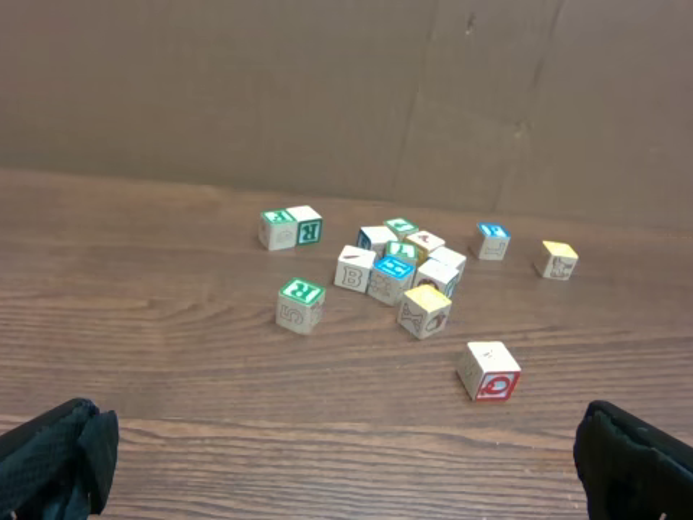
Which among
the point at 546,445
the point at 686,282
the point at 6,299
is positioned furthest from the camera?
the point at 686,282

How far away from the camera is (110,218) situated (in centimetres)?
48.8

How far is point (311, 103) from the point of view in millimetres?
573

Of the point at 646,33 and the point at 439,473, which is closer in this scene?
the point at 439,473

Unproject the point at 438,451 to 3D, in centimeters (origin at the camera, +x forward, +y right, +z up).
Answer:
(29.9, 5.8, -12.1)

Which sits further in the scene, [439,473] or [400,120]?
[400,120]

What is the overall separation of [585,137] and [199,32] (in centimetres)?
50.0

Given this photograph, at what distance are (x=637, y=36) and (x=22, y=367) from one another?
70.5 centimetres

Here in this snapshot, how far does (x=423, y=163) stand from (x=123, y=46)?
0.390 metres

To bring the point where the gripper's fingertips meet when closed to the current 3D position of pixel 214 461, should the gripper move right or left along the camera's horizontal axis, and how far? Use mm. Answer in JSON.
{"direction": "left", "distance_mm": 72}

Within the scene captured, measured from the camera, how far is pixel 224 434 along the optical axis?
285 mm

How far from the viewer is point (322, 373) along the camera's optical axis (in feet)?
1.121

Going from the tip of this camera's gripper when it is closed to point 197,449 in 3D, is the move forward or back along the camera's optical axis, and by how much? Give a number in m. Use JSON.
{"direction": "forward", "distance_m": 0.177}

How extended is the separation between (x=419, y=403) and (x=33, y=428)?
286 millimetres

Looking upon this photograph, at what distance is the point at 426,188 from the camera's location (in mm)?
640

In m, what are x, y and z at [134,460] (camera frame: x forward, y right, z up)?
(0.260, -0.120, -0.114)

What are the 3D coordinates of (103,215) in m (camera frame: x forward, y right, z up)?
(0.489, -0.260, 0.047)

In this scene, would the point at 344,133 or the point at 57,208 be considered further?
the point at 344,133

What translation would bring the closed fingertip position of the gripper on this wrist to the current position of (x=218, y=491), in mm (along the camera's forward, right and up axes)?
(158, -65, -93)

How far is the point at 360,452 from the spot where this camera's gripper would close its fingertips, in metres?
0.213

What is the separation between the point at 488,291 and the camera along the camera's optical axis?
0.478 meters

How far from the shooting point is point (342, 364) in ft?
1.161

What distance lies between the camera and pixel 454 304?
448 mm

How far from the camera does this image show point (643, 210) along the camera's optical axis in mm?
687

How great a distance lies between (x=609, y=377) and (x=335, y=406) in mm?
233

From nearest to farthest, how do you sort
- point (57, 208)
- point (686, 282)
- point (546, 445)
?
point (546, 445)
point (57, 208)
point (686, 282)

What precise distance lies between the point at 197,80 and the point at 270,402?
0.412 metres
